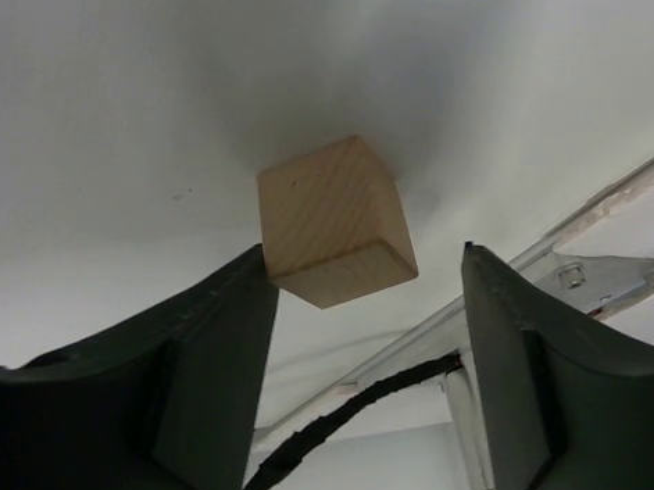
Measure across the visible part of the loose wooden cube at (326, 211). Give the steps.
Real span ≈ 4.0 cm
Endpoints: (307, 154), (355, 298)
Span in the image = √((355 - 307)² + (298 - 154)²) = 152 px
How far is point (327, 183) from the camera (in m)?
0.131
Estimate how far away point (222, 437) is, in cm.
10.1
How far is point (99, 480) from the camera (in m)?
0.063
